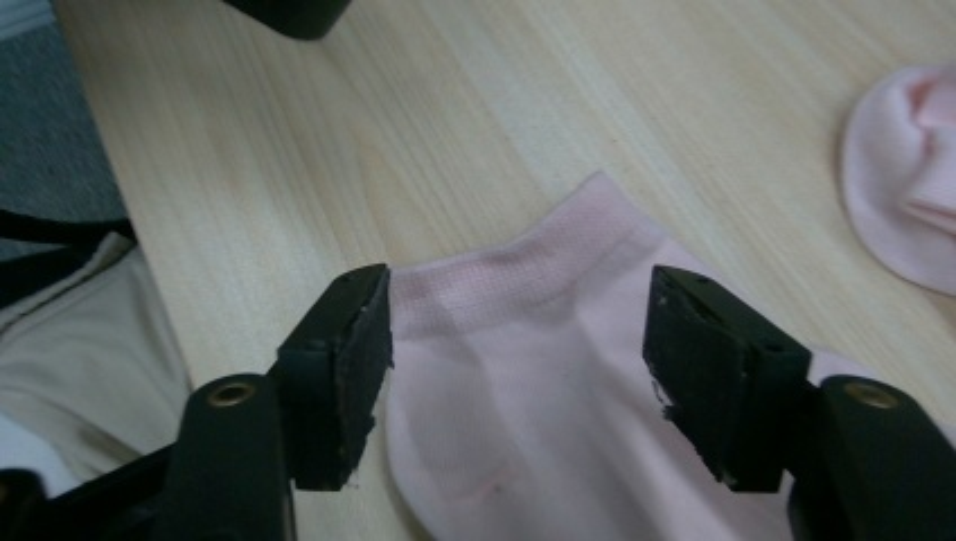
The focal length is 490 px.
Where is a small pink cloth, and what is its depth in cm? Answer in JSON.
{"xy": [900, 131], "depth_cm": 13.1}
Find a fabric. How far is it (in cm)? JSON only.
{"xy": [93, 382], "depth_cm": 17.6}
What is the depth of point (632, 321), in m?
0.131
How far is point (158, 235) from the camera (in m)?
0.141
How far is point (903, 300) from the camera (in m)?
0.132
